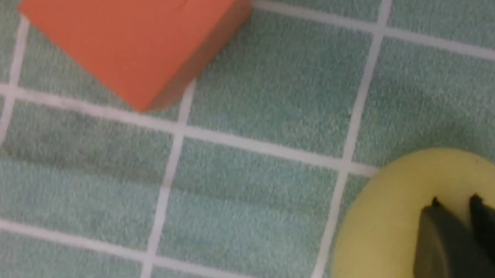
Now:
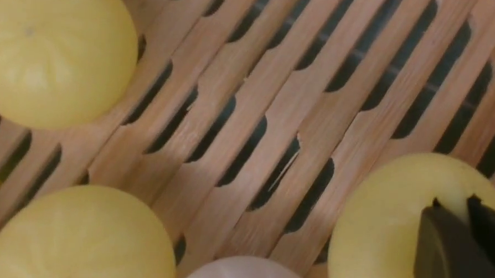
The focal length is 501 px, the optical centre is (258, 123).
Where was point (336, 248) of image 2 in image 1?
moved
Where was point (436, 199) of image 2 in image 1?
on the gripper
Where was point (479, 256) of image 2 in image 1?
on the gripper
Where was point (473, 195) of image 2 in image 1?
on the gripper
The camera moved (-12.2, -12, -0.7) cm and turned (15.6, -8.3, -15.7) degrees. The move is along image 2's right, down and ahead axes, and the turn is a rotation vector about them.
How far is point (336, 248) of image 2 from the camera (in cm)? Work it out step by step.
In image 1: it moved, so can't triangulate
Estimated depth ≈ 12.5 cm
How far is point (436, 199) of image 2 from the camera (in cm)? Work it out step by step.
In image 1: it moves with the camera, so can't triangulate
Estimated depth ≈ 11.4 cm
